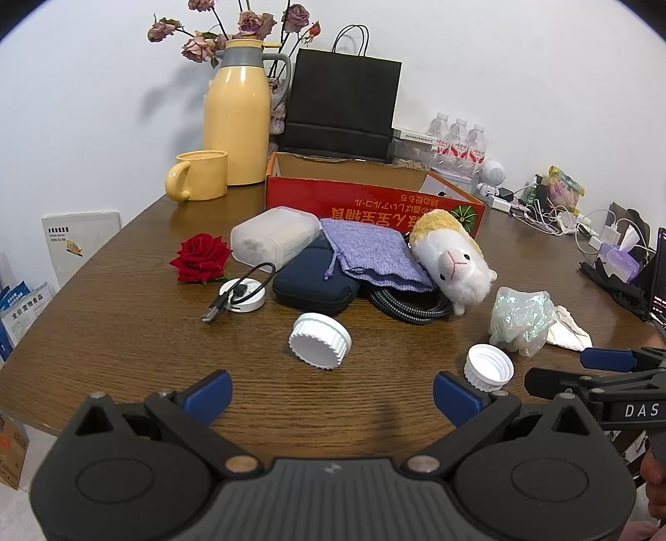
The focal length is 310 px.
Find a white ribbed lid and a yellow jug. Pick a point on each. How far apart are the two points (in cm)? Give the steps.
White ribbed lid: pixel (317, 341), depth ≈ 18.9 cm
Yellow jug: pixel (237, 107), depth ≈ 47.2 cm
Gap in the image plane ≈ 41.7 cm
Depth gap = 47.2 − 18.9 = 28.3 cm
Total distance = √(gap in the image plane² + depth gap²) = √(41.7² + 28.3²) = 50.4 cm
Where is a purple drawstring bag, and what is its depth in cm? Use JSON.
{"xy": [371, 252], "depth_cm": 28.4}
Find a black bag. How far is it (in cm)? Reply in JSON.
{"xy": [299, 284], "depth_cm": 24.9}
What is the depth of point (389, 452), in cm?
16.4
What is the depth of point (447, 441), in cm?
6.9
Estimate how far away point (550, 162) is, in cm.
79.6
